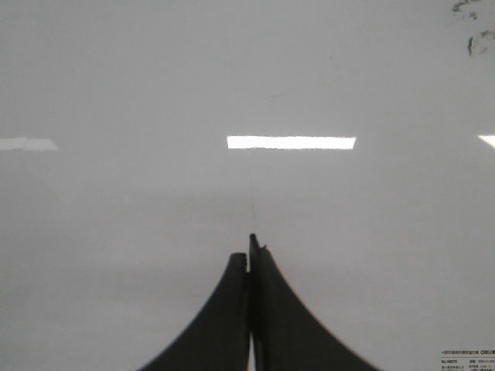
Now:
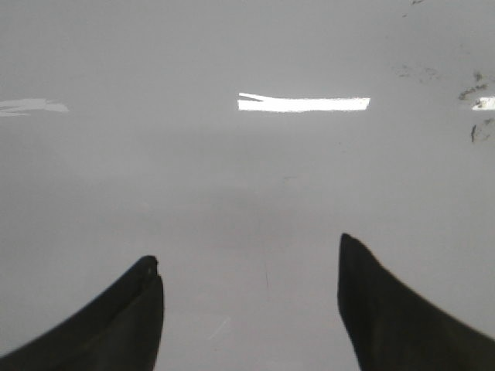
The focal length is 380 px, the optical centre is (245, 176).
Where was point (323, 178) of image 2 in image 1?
[313, 95]
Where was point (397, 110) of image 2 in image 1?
[389, 23]
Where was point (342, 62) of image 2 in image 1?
out of view
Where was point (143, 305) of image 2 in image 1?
on the gripper
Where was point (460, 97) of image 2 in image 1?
[454, 9]
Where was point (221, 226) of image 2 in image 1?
[203, 150]
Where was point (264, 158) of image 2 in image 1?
[249, 74]
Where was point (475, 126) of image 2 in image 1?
[471, 38]
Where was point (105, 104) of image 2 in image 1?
[80, 21]
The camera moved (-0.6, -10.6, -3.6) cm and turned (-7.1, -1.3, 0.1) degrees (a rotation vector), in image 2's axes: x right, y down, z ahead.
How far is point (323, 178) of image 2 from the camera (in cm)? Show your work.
Same point in image 1: (313, 95)
Lens distortion: small
With the camera's turn undone = (313, 95) rotated by (7.1, 1.3, -0.1) degrees = (324, 44)
Disparity in y = 44 - 178 = -134 px
Pixels from centre = 44 - 176 = -132 px
Depth = (focal length * move down - pixels from centre * move ahead) / disparity = (380 * (-10.6) - (-132) * (-3.6)) / (-134) = (-4028 - 475.2) / (-134) = -4503.2 / (-134) = 33.6 cm
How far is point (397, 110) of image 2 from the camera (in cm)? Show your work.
Same point in image 1: (389, 23)
Lens distortion: small
With the camera's turn undone = (389, 23) rotated by (7.1, 1.3, -0.1) degrees = (408, -37)
Disparity in y = -37 - 110 = -147 px
Pixels from centre = -37 - 176 = -213 px
Depth = (focal length * move down - pixels from centre * move ahead) / disparity = (380 * (-10.6) - (-213) * (-3.6)) / (-147) = (-4028 - 766.8) / (-147) = -4794.8 / (-147) = 32.6 cm
